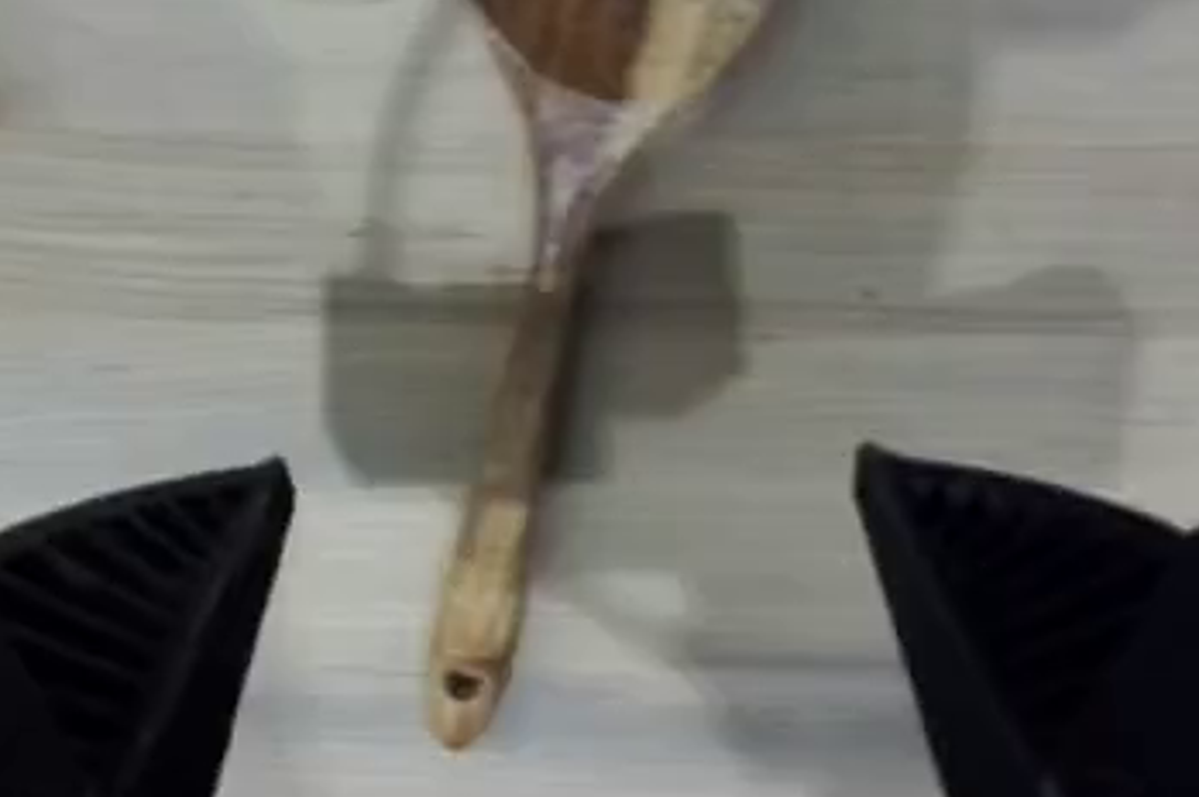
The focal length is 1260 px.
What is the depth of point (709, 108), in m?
0.287
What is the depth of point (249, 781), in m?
0.340
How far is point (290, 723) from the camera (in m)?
0.335
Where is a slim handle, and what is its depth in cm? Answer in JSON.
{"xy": [482, 592], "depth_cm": 30.9}
